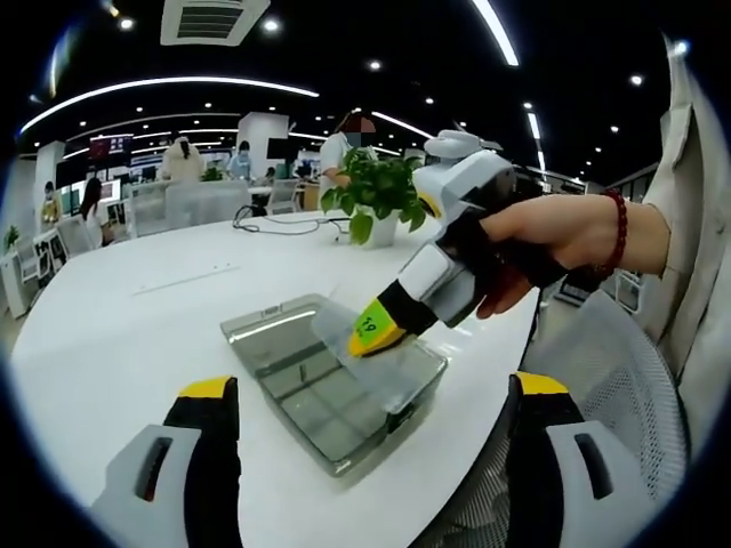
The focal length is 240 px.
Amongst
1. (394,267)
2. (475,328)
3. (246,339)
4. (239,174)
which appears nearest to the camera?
(246,339)

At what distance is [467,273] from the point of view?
13.9cm

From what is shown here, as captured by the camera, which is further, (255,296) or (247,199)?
(247,199)

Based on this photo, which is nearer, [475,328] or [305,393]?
[305,393]

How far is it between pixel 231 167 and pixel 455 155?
4036mm

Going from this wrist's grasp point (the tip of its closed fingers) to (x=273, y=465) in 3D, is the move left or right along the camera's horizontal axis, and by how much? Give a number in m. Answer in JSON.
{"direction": "left", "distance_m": 0.086}

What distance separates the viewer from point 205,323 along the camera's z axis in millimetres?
301

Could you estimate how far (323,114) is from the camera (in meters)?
4.891

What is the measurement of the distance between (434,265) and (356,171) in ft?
2.128

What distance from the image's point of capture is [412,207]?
69.0 cm

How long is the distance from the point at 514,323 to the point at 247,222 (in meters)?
1.046

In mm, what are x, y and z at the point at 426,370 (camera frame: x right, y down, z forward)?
(60, 105, 239)

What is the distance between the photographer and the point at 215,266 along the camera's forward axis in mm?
496

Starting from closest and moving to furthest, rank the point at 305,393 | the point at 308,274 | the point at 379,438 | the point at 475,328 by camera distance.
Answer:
1. the point at 379,438
2. the point at 305,393
3. the point at 475,328
4. the point at 308,274

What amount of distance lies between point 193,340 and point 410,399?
29.5 cm

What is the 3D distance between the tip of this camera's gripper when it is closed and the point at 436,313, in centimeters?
5.8

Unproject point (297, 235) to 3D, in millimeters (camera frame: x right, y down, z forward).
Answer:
(-256, -129, 806)

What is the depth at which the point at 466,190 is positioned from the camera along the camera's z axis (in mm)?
145

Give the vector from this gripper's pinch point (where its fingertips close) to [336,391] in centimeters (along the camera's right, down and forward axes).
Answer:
(-4.1, 7.0, 12.2)

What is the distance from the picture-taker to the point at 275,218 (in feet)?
3.462

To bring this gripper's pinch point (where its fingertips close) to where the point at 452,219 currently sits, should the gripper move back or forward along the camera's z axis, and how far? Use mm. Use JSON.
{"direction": "forward", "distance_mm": 22}

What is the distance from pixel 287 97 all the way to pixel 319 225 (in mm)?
4837

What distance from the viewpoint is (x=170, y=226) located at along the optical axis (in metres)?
0.774

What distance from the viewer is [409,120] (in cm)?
476.1

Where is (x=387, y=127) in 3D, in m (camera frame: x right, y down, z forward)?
(0.405, -3.517, 5.056)

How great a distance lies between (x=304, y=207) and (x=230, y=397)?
4365 mm

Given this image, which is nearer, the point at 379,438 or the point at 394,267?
the point at 379,438
